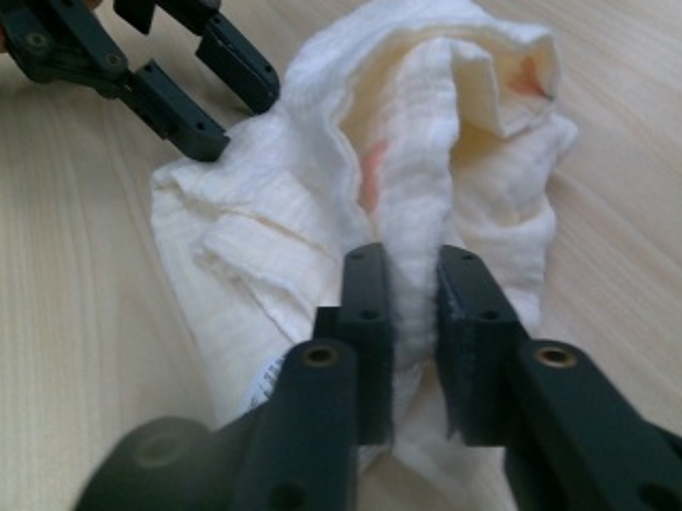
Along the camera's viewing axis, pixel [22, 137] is 24.6 centimeters out.
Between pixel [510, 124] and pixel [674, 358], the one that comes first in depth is pixel [674, 358].
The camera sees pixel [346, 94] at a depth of 14.5 centimeters.
